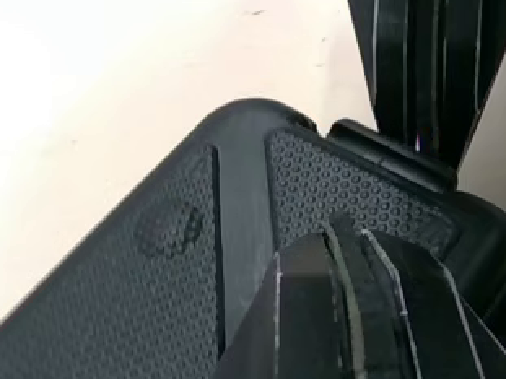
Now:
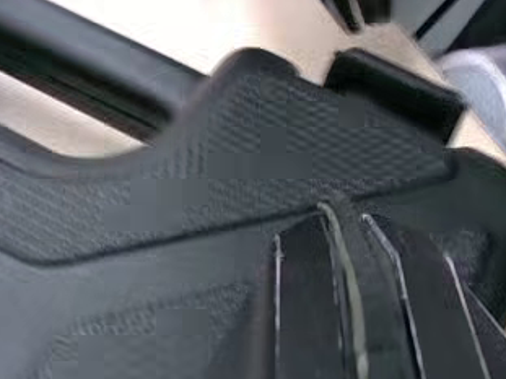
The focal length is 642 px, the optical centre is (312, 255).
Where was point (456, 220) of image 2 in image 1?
moved
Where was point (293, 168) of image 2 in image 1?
moved
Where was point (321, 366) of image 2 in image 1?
on the gripper
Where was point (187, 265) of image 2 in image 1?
moved
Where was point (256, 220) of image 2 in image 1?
moved
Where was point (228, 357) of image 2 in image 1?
on the gripper
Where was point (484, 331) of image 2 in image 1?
on the gripper
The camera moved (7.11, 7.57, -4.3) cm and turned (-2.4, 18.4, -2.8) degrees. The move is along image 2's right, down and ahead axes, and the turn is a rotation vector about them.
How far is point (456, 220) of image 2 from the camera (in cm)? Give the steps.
Match in image 1: it moved, so can't triangulate
Depth by eye ≈ 11.7 cm
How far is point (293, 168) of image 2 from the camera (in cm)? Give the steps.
Match in image 1: it moved, so can't triangulate
Depth by eye ≈ 11.7 cm
